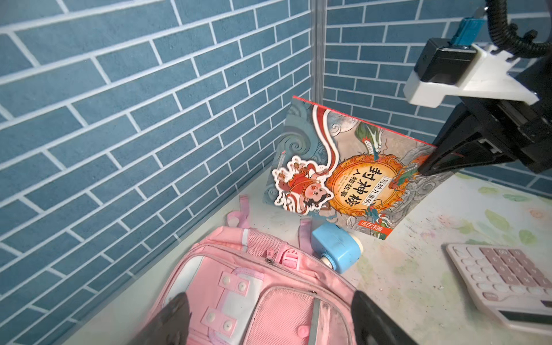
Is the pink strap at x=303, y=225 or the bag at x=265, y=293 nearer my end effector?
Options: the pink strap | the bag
the bag
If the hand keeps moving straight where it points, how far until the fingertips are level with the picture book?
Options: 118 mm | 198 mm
198 mm
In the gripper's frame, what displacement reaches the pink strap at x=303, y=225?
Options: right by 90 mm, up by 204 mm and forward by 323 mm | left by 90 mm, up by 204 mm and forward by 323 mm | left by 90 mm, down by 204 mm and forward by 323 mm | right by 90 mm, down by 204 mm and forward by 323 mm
right by 90 mm, down by 204 mm and forward by 323 mm
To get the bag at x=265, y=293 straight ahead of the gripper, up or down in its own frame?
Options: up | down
down
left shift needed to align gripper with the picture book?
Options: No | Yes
No
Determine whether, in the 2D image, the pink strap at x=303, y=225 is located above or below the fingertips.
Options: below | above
above
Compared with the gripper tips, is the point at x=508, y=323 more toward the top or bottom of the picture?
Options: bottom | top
bottom
